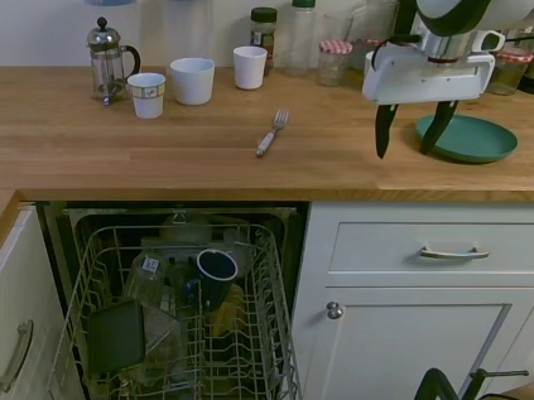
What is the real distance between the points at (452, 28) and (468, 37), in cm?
14.0
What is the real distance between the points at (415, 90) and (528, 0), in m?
0.19
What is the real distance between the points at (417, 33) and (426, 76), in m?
0.06
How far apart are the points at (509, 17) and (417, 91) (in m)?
0.18
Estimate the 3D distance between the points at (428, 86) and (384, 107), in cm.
6.7
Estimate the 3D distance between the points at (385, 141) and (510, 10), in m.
0.26
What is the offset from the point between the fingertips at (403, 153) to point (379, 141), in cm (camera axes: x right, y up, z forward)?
-4.9, 1.4, -2.5
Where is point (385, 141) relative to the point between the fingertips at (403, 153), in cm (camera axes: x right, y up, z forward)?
-4.3, 1.2, -3.6
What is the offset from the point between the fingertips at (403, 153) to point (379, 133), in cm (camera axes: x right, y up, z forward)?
-5.2, 2.7, -3.2
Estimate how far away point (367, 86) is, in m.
0.73
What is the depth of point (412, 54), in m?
0.70
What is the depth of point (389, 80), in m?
0.72
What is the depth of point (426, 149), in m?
0.83
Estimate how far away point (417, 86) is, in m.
0.74
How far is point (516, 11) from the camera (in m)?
0.57
